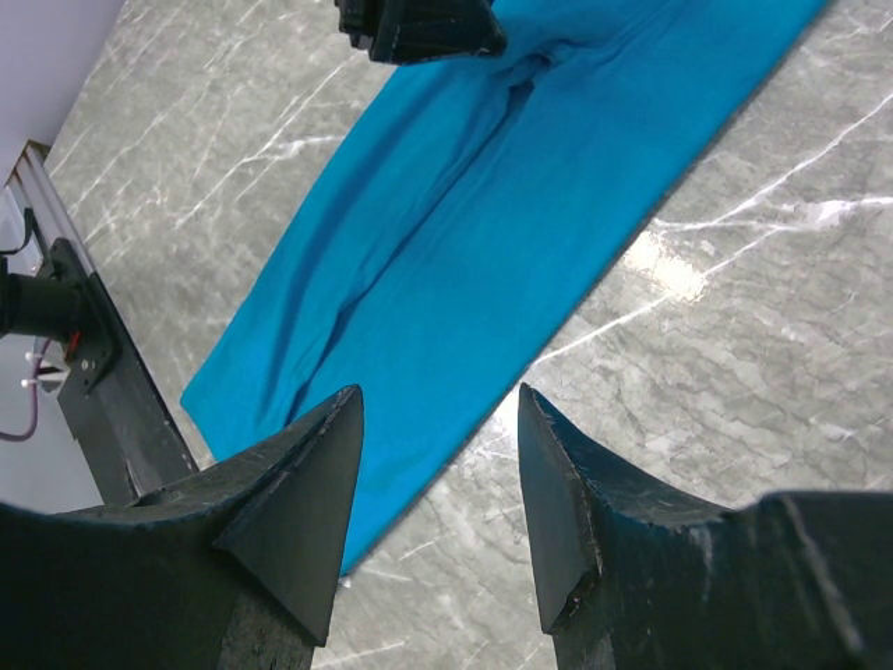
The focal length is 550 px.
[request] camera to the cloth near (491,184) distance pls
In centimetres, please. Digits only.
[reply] 35
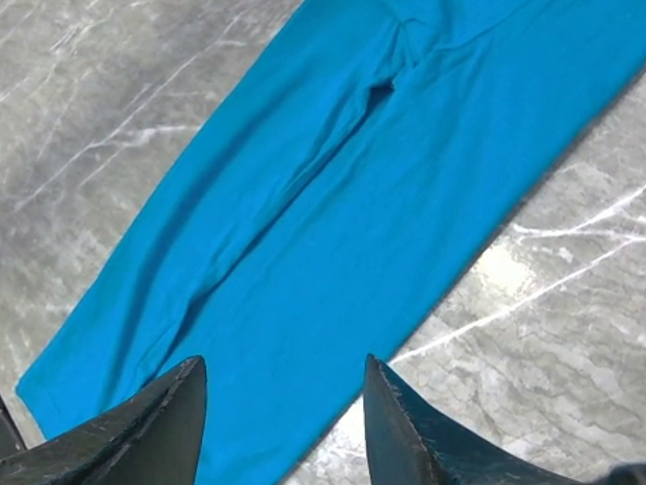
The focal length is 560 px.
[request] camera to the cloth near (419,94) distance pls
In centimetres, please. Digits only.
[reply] 34
